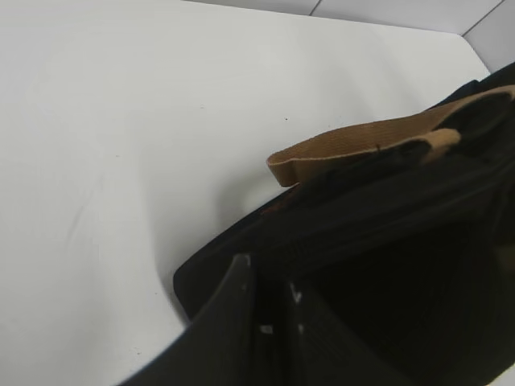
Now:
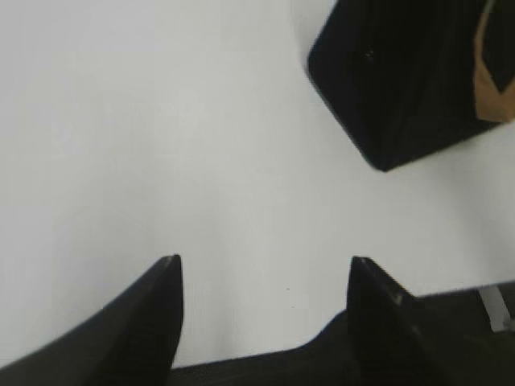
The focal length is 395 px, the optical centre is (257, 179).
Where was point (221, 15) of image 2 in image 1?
[13, 193]
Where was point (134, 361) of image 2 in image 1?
on the gripper
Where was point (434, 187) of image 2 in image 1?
out of view
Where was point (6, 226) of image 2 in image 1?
out of view
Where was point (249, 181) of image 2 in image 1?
out of view
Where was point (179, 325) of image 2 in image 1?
on the gripper
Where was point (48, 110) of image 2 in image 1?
out of view
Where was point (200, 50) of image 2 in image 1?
out of view
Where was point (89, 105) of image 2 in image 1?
out of view
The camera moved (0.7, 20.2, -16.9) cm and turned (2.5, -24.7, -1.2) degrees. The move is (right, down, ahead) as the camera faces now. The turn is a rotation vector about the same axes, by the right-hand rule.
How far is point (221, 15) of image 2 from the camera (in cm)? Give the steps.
Same point in image 1: (13, 193)
Lens distortion: small
Corrected for the turn = (13, 193) rotated by (-2.5, 24.7, 1.2) degrees = (208, 205)
Parallax in y = 205 - 15 = 190 px
Pixels from centre = 205 - 179 = 26 px
Depth = (focal length * move down - pixels from centre * move ahead) / parallax = (395 * 20.2 - 26 * (-16.9)) / 190 = (7979 - (-439.4)) / 190 = 8418.4 / 190 = 44.3 cm
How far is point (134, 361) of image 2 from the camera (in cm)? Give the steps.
Same point in image 1: it moves with the camera, so can't triangulate
Estimated depth: about 8.0 cm
